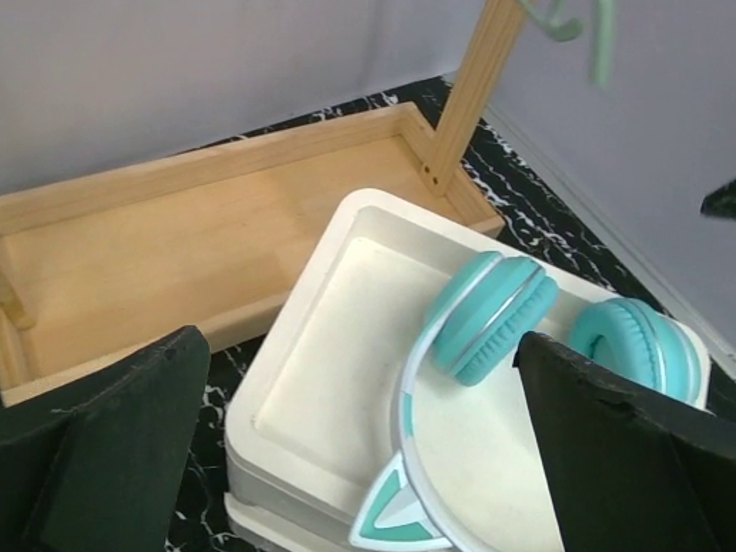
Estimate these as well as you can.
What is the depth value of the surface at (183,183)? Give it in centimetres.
68.5
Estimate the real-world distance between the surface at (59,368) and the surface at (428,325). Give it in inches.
16.2
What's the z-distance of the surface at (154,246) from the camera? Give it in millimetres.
646
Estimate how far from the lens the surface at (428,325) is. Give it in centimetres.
32.6
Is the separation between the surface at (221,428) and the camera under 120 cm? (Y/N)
Y
